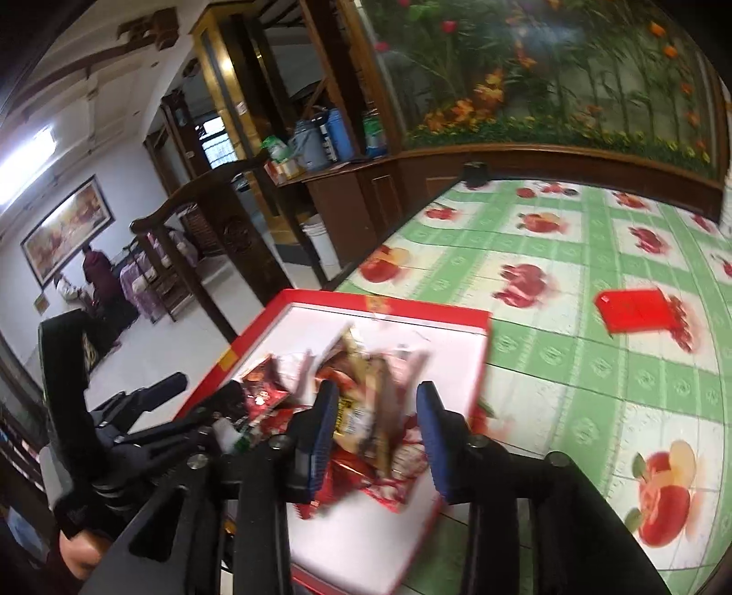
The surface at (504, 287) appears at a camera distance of 31 centimetres.
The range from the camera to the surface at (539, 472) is 6 centimetres.
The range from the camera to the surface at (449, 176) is 127 centimetres.
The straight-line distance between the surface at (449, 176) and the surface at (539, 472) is 146 centimetres.
